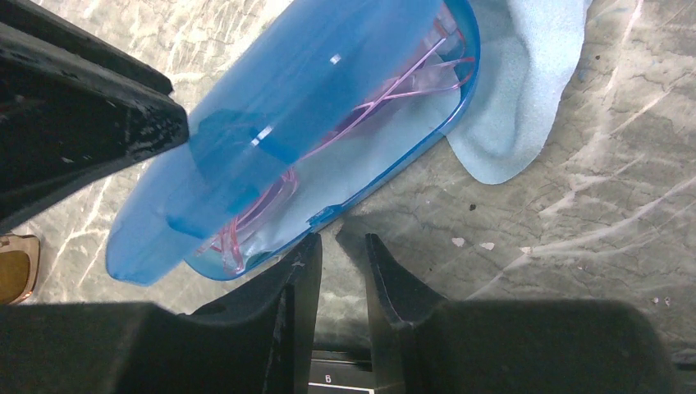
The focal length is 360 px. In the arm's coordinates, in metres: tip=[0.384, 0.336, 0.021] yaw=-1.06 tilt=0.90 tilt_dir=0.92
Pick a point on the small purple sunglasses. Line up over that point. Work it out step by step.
Small purple sunglasses: at (271, 205)
Where the gripper would land: (351, 236)
Gap right in the picture ≈ -0.032 m
Gap up in the picture ≈ 0.014 m
Picture right, in the arm's axes = (cos(yaw), sin(yaw)) = (cos(-1.06), sin(-1.06)) = (0.489, -0.872)
Picture up, in the arm's axes = (-sin(yaw), cos(yaw)) = (0.872, 0.489)
Move = gap right × picture right + gap up × picture up = -0.032 × (0.489, -0.872) + 0.014 × (0.872, 0.489) = (-0.003, 0.035) m
Goal = tip + move = (0.384, 0.336) + (-0.003, 0.035) = (0.381, 0.371) m
Length of the move = √((-0.003)² + 0.035²) = 0.035 m
Lined up already (within 0.02 m)? 0.035 ≥ 0.02, so no
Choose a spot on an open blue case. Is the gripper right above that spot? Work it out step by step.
Open blue case: at (394, 156)
Where the gripper would land: (351, 236)
Gap right in the picture ≈ 0.023 m
Gap up in the picture ≈ 0.034 m
Picture right, in the arm's axes = (cos(yaw), sin(yaw)) = (cos(-1.06), sin(-1.06)) = (0.489, -0.872)
Picture up, in the arm's axes = (-sin(yaw), cos(yaw)) = (0.872, 0.489)
Move = gap right × picture right + gap up × picture up = 0.023 × (0.489, -0.872) + 0.034 × (0.872, 0.489) = (0.041, -0.003) m
Goal = tip + move = (0.384, 0.336) + (0.041, -0.003) = (0.425, 0.333) m
Length of the move = √(0.041² + (-0.003)²) = 0.041 m
Lined up (within 0.02 m)? 0.041 ≥ 0.02, so no
